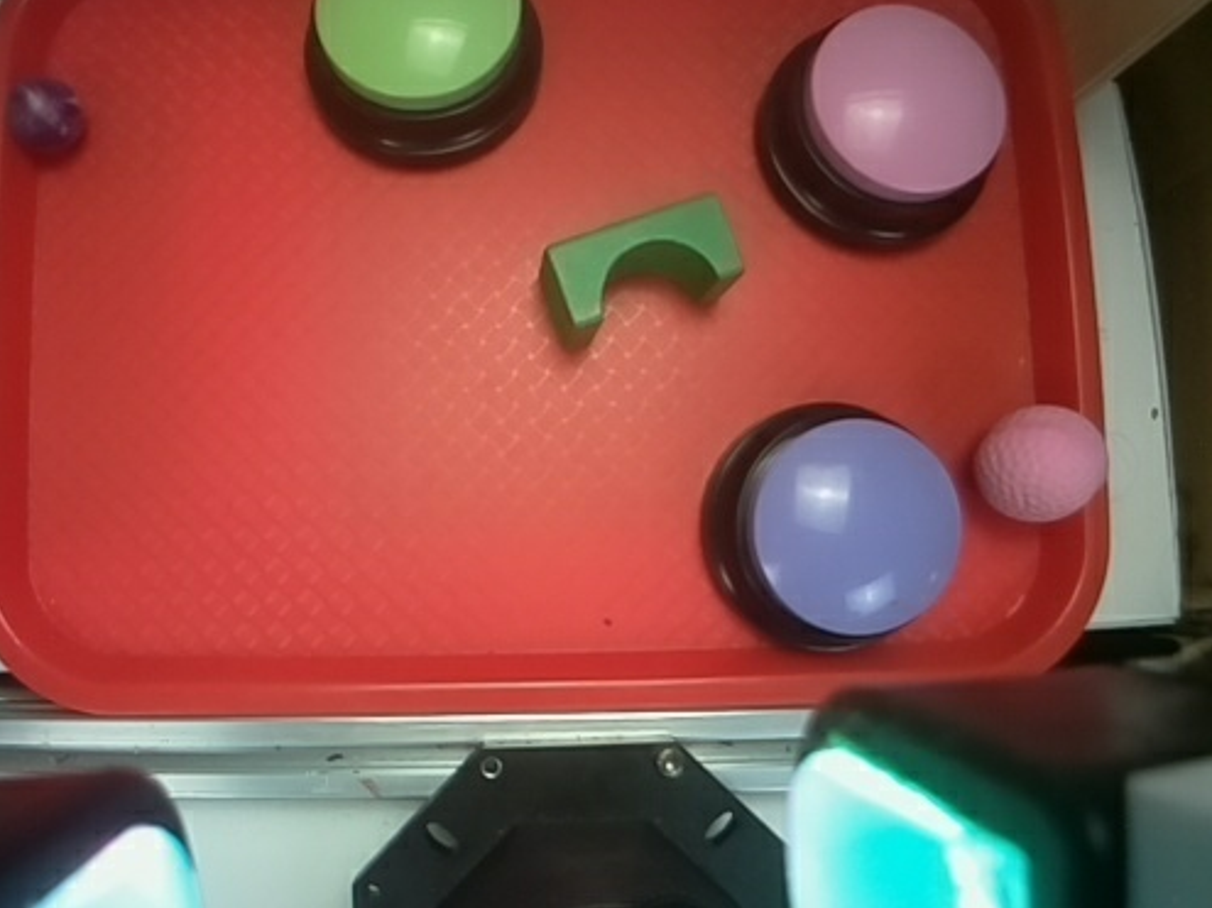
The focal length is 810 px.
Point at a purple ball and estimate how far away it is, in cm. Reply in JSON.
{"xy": [50, 118], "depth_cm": 27.6}
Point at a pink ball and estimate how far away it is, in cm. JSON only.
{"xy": [1041, 461], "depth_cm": 26.2}
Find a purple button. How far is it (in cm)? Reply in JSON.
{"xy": [845, 522], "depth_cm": 25.0}
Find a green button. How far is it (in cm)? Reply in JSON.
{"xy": [417, 25], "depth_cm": 26.1}
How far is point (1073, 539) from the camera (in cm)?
27.9
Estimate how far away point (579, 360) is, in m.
0.29
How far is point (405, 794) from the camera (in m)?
0.28
